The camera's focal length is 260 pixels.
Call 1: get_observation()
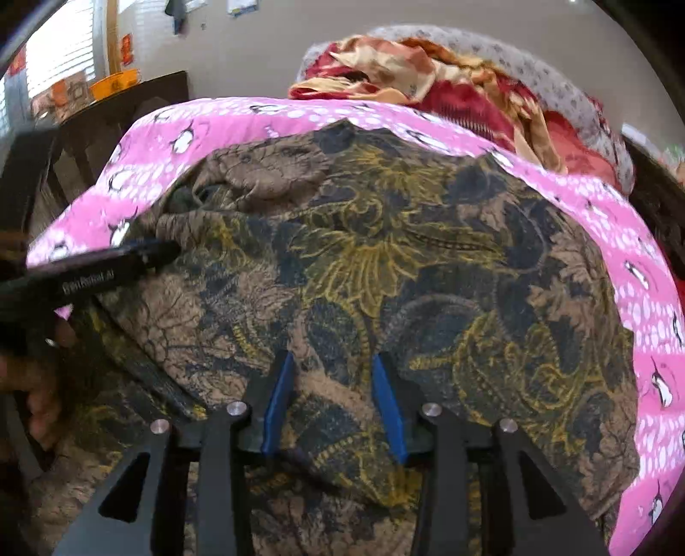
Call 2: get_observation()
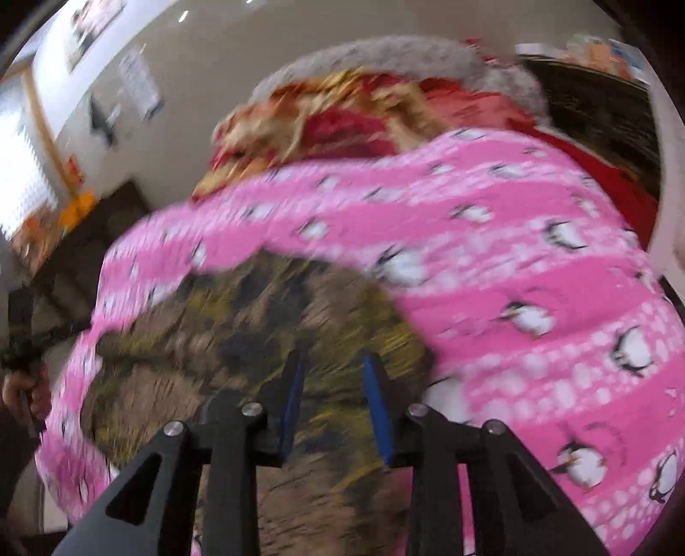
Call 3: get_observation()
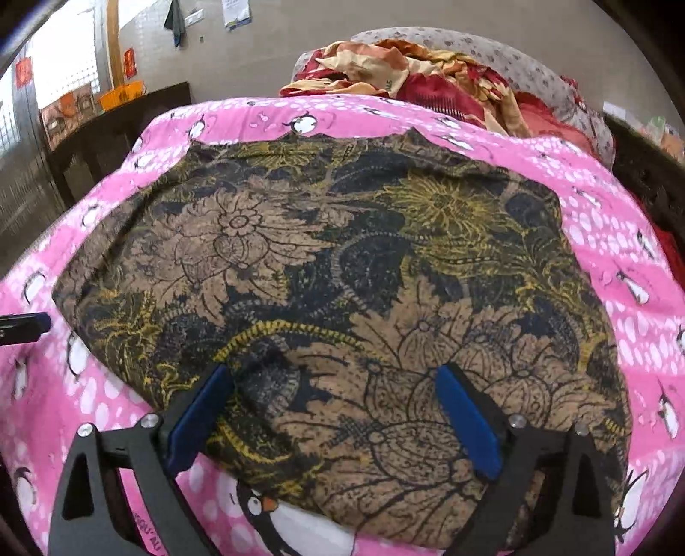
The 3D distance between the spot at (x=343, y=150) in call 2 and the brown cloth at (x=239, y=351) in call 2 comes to 616 mm.
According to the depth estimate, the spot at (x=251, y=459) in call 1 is 63 mm from the camera.
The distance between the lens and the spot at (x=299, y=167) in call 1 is 199 mm.
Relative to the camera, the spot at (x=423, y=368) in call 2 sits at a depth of 178 mm.
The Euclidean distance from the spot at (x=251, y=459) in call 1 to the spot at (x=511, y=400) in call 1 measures 117 mm.
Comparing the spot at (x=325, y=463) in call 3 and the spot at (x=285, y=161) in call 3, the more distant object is the spot at (x=285, y=161) in call 3.
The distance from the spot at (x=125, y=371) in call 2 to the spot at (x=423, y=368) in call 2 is 361 mm.
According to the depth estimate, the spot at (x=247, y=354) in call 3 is 104 mm from the camera.
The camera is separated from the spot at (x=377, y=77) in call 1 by 435 mm.
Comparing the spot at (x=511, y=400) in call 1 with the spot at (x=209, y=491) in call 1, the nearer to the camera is the spot at (x=209, y=491) in call 1.
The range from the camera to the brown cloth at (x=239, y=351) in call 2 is 239 mm.
